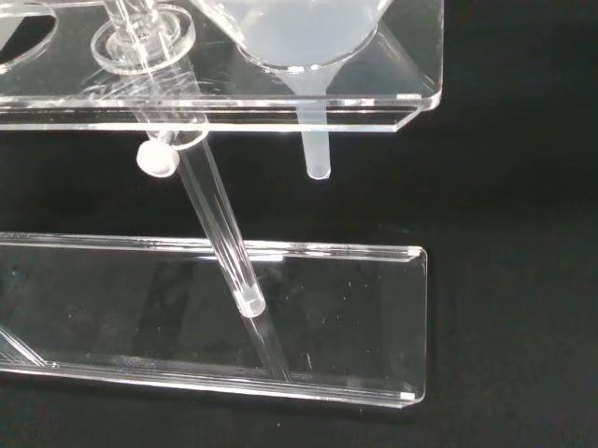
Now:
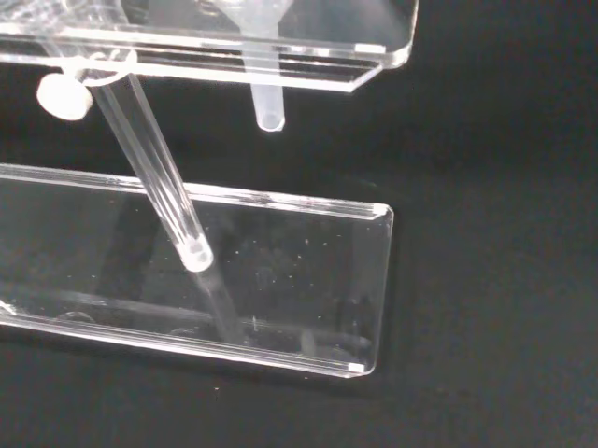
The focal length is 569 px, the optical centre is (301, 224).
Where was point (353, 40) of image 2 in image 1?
[394, 92]
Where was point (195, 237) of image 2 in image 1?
[250, 285]
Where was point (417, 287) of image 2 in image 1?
[456, 320]
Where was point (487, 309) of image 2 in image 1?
[525, 335]
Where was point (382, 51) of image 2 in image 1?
[419, 98]
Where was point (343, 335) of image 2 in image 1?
[392, 368]
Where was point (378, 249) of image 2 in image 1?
[417, 287]
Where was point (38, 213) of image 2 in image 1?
[104, 276]
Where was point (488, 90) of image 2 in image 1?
[503, 139]
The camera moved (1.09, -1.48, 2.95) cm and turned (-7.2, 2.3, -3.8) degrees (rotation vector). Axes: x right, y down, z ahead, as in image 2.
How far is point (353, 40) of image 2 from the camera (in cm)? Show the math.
In image 1: (394, 92)
Lens distortion: small
Corrected for the turn = (394, 92) rotated by (7.2, -2.3, 3.8) degrees = (385, 21)
Shift in x = 385 - 353 = 32 px
Pixels from centre = 385 - 301 = 84 px
Depth = (focal length · move right - pixels from centre · move ahead) / shift = (569 · 1.09 - 84 · 2.95) / 32 = (620.21 - 247.8) / 32 = 372.41 / 32 = 11.6 cm
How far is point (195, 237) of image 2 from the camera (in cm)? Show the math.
In image 1: (250, 285)
Lens distortion: small
Corrected for the turn = (250, 285) rotated by (7.2, -2.3, 3.8) degrees = (226, 209)
Shift in x = 226 - 195 = 31 px
Pixels from centre = 226 - 301 = -75 px
Depth = (focal length · move right - pixels from centre · move ahead) / shift = (569 · 1.09 - (-75) · 2.95) / 31 = (620.21 - (-221.25)) / 31 = 841.46 / 31 = 27.1 cm
